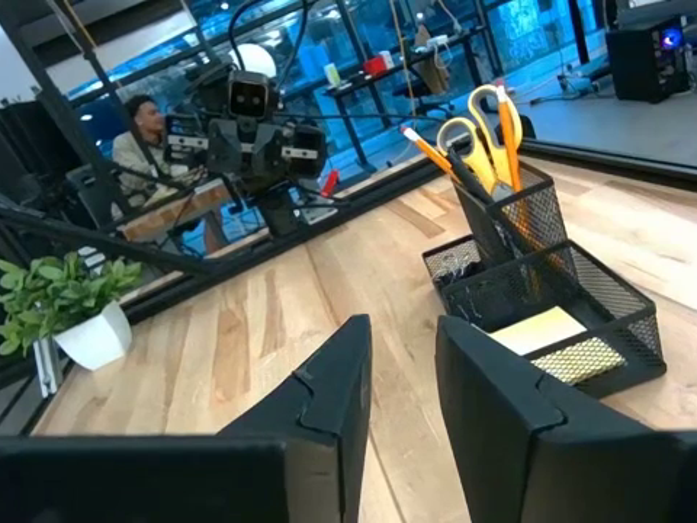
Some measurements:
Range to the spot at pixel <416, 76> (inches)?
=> 179.9 inches.
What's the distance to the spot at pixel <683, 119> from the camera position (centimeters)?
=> Estimated at 282.1 centimeters.
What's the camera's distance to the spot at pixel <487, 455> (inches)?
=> 3.0 inches.
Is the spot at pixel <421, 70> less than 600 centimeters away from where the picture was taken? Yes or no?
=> yes
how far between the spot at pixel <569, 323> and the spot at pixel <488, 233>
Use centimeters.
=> 9.5 centimeters
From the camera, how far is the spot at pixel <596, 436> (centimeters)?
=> Around 5.6 centimeters.
